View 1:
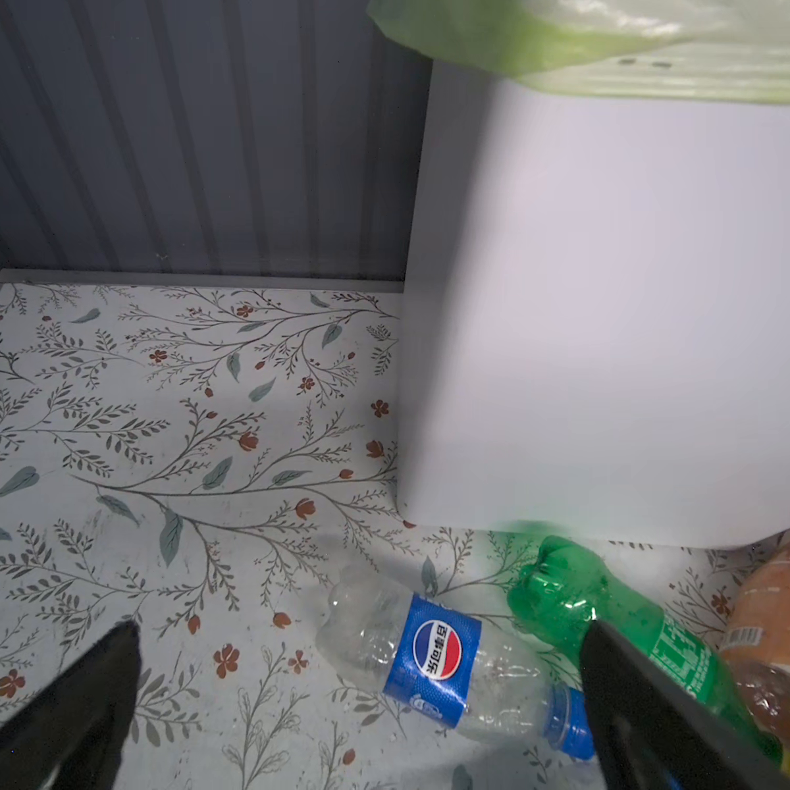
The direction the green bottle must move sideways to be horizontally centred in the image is left.
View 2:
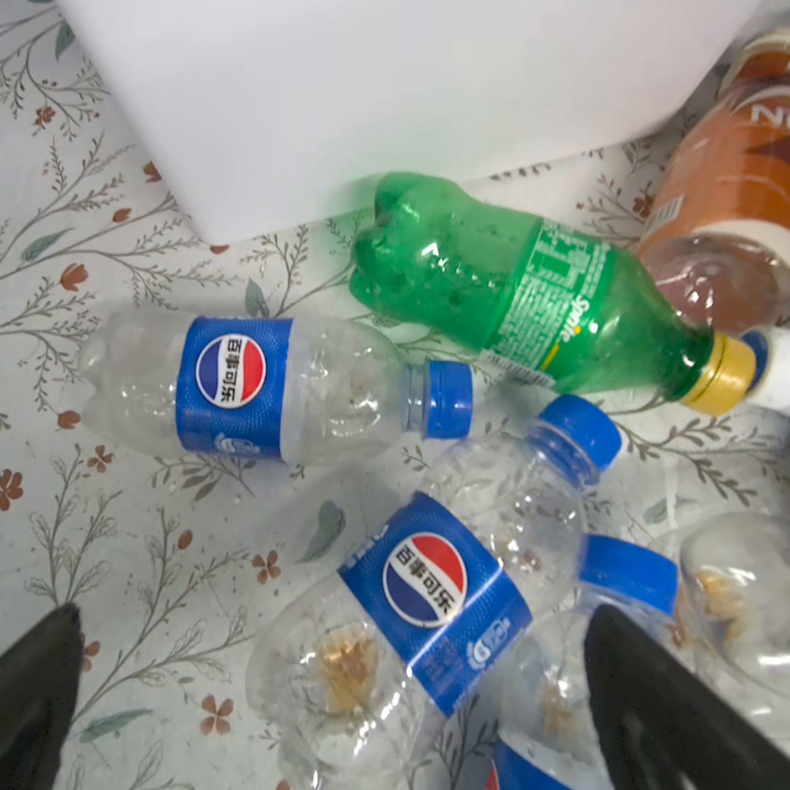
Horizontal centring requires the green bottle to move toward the left.
